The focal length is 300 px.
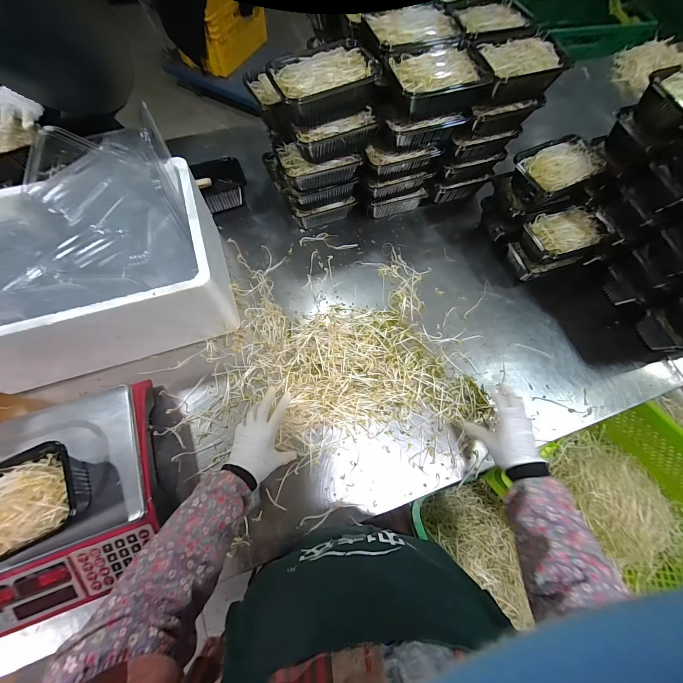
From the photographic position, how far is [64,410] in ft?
1.708

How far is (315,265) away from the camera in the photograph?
0.759 metres

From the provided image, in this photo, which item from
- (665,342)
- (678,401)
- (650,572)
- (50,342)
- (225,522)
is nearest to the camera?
(225,522)

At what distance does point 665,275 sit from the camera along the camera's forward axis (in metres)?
0.619

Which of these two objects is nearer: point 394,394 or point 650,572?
point 394,394

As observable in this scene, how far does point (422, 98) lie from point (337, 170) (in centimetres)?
19.8

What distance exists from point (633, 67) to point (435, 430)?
1478mm

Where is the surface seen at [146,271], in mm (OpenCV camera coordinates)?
(-313, -113, 487)

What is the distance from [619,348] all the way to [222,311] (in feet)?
3.054

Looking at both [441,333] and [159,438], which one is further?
[441,333]

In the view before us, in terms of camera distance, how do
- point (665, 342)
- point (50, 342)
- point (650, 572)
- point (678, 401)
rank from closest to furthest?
point (50, 342) < point (665, 342) < point (650, 572) < point (678, 401)

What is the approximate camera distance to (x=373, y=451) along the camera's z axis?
60.1 cm

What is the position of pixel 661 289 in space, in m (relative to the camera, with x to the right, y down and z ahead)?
(0.668, -0.108, 0.634)

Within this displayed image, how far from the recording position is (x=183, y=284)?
0.506m

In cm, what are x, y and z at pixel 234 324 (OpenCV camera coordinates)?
(-23.9, -3.7, 67.8)

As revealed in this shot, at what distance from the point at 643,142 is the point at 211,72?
2.558 meters

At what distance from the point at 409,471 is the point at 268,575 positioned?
332 millimetres

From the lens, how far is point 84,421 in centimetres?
50.7

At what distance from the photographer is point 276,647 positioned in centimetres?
24.0

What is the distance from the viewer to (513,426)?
1.611ft

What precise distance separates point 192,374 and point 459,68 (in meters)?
0.775

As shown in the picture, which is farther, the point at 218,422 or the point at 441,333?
the point at 441,333

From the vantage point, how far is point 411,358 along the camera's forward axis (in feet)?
2.193
